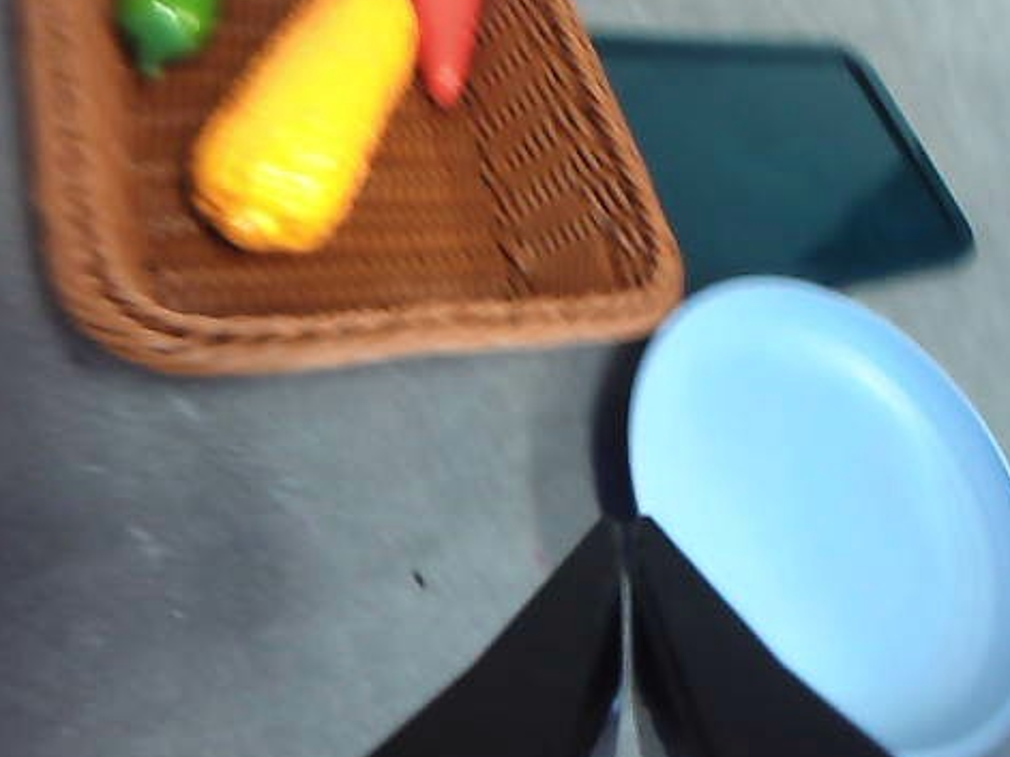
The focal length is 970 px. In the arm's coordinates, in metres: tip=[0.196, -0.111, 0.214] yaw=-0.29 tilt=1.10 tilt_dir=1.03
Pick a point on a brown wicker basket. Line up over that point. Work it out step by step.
Brown wicker basket: at (547, 202)
Spot straight below the gripper: below the image
Error right in the image ~ 0.038 m
Error up in the image ~ 0.219 m
Image right, in the arm's axes = (cos(yaw), sin(yaw)) = (cos(-0.29), sin(-0.29)) = (0.958, -0.286)
Image up, in the arm's axes = (-sin(yaw), cos(yaw)) = (0.286, 0.958)
Move = error right * image right + error up * image up = 0.038 * (0.958, -0.286) + 0.219 * (0.286, 0.958) = (0.099, 0.199) m
Target = tip + move = (0.196, -0.111) + (0.099, 0.199) = (0.295, 0.088) m
Length of the move = sqrt(0.099**2 + 0.199**2) = 0.222 m
Lined up to begin with (within 0.02 m)? 0.222 >= 0.02, so no
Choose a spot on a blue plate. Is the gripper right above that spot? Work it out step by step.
Blue plate: at (839, 511)
Spot straight below the gripper: below the image
Error right in the image ~ 0.192 m
Error up in the image ~ 0.139 m
Image right, in the arm's axes = (cos(yaw), sin(yaw)) = (cos(-0.29), sin(-0.29)) = (0.958, -0.286)
Image up, in the arm's axes = (-sin(yaw), cos(yaw)) = (0.286, 0.958)
Move = error right * image right + error up * image up = 0.192 * (0.958, -0.286) + 0.139 * (0.286, 0.958) = (0.224, 0.078) m
Target = tip + move = (0.196, -0.111) + (0.224, 0.078) = (0.420, -0.033) m
Length of the move = sqrt(0.224**2 + 0.078**2) = 0.237 m
Lined up (within 0.02 m)? 0.237 >= 0.02, so no
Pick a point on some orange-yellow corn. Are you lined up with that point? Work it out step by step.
Orange-yellow corn: at (305, 106)
Spot straight below the gripper: below the image
Error right in the image ~ -0.055 m
Error up in the image ~ 0.196 m
Image right, in the arm's axes = (cos(yaw), sin(yaw)) = (cos(-0.29), sin(-0.29)) = (0.958, -0.286)
Image up, in the arm's axes = (-sin(yaw), cos(yaw)) = (0.286, 0.958)
Move = error right * image right + error up * image up = -0.055 * (0.958, -0.286) + 0.196 * (0.286, 0.958) = (0.003, 0.203) m
Target = tip + move = (0.196, -0.111) + (0.003, 0.203) = (0.199, 0.092) m
Length of the move = sqrt(0.003**2 + 0.203**2) = 0.203 m
Lined up (within 0.02 m)? 0.203 >= 0.02, so no
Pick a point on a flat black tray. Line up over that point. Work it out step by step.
Flat black tray: at (775, 159)
Spot straight below the gripper: below the image
Error right in the image ~ 0.174 m
Error up in the image ~ 0.335 m
Image right, in the arm's axes = (cos(yaw), sin(yaw)) = (cos(-0.29), sin(-0.29)) = (0.958, -0.286)
Image up, in the arm's axes = (-sin(yaw), cos(yaw)) = (0.286, 0.958)
Move = error right * image right + error up * image up = 0.174 * (0.958, -0.286) + 0.335 * (0.286, 0.958) = (0.263, 0.271) m
Target = tip + move = (0.196, -0.111) + (0.263, 0.271) = (0.459, 0.160) m
Length of the move = sqrt(0.263**2 + 0.271**2) = 0.378 m
Lined up to begin with (within 0.02 m)? 0.378 >= 0.02, so no
